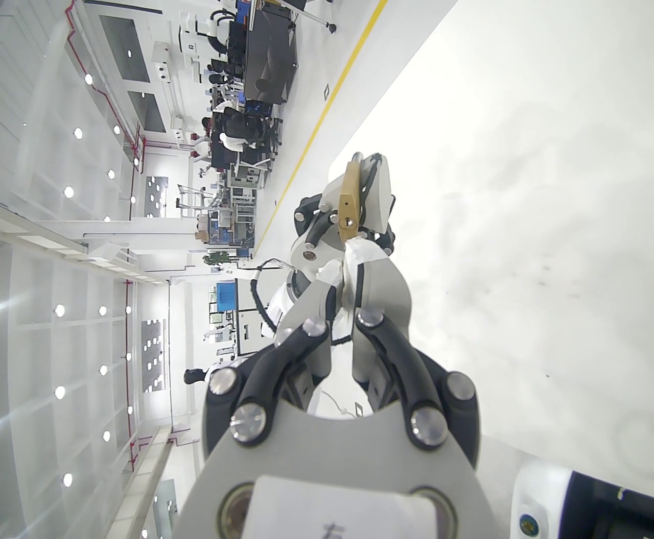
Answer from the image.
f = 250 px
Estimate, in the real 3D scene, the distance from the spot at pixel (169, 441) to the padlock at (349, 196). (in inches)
The spot at pixel (169, 441) and the padlock at (349, 196) are 301.0 inches apart.
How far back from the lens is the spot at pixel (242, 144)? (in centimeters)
In this image, the depth of the spot at pixel (242, 144) is roughly 416.5 centimeters.
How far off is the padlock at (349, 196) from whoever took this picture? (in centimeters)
The distance from the camera to the padlock at (349, 196) is 13.9 centimeters.
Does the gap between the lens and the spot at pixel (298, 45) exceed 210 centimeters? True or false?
True.
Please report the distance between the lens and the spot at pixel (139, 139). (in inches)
The spot at pixel (139, 139) appears at a camera distance of 226.0 inches.
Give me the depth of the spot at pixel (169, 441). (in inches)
The range from the camera to the spot at pixel (169, 441) is 204.3 inches.
